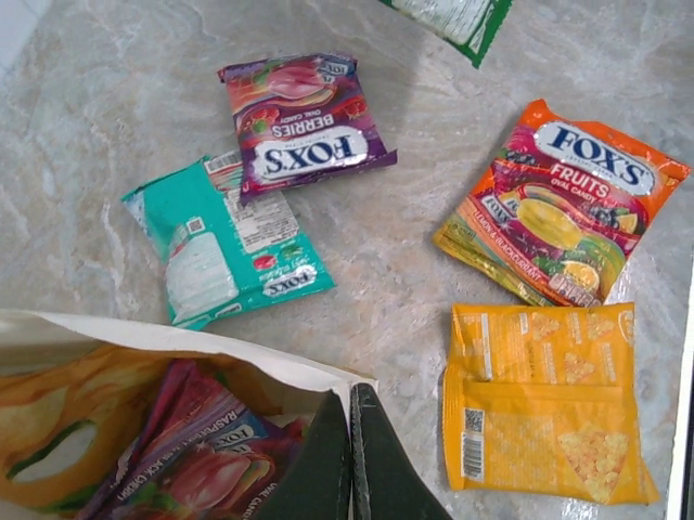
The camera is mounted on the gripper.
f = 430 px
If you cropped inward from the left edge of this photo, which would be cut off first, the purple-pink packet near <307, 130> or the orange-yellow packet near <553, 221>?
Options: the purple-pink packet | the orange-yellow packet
the purple-pink packet
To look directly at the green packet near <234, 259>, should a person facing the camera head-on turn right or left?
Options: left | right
right
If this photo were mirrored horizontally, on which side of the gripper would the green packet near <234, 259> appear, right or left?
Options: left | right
right
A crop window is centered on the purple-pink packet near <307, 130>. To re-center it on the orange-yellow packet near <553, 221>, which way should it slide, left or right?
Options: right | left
right
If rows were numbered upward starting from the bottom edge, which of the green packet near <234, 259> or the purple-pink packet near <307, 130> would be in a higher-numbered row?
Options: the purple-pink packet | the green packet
the purple-pink packet
